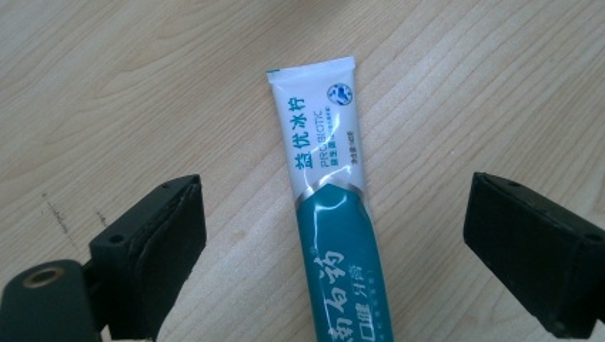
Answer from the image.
Question: Q: distance between the surface at (164, 96) and the surface at (468, 138)? In centimeters, please. Tell me briefly.
Answer: They're about 16.9 cm apart.

Question: Is it the case that the tube at (331, 207) is closer to the camera than the surface at (581, 237)? Answer yes or no.
Answer: no

Question: From the surface at (415, 280), how far is the tube at (331, 207)? In centimeters, please. Tell me briefly.
Answer: The distance is about 5.6 cm.

Question: Find the real distance, not the image one, between the surface at (12, 128) and the surface at (94, 100). In centimeters, please. Tell me briefly.
Answer: Just about 5.6 cm.

Question: Please estimate how far the surface at (581, 237) lies from the surface at (531, 277). In centimeters, please. Tell me briefly.
Answer: Around 1.8 cm, point to point.

